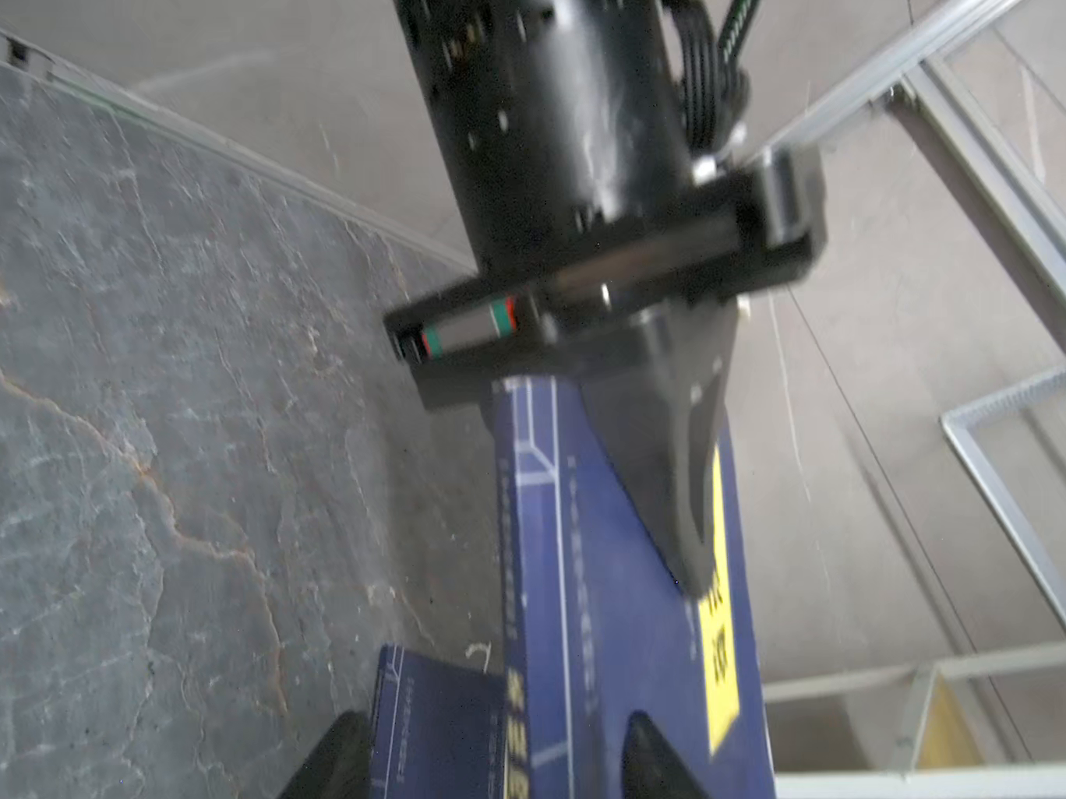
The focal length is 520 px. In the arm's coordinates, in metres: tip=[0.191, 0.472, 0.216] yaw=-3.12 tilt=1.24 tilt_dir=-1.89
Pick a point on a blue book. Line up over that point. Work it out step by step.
Blue book: at (615, 646)
Going straight down, the gripper lands at: (489, 735)
Gap right in the image: about 0.023 m
Gap up in the image: about 0.015 m
Image right, in the arm's axes = (cos(yaw), sin(yaw)) = (cos(-3.12), sin(-3.12)) = (-1.000, -0.022)
Image up, in the arm's axes = (-sin(yaw), cos(yaw)) = (0.022, -1.000)
Move = gap right * image right + gap up * image up = 0.023 * (-1.000, -0.022) + 0.015 * (0.022, -1.000) = (-0.023, -0.016) m
Target = tip + move = (0.191, 0.472) + (-0.023, -0.016) = (0.168, 0.456) m
Length of the move = sqrt((-0.023)^2 + (-0.016)^2) = 0.028 m
Lined up before the move (within 0.02 m)? 0.028 >= 0.02, so no
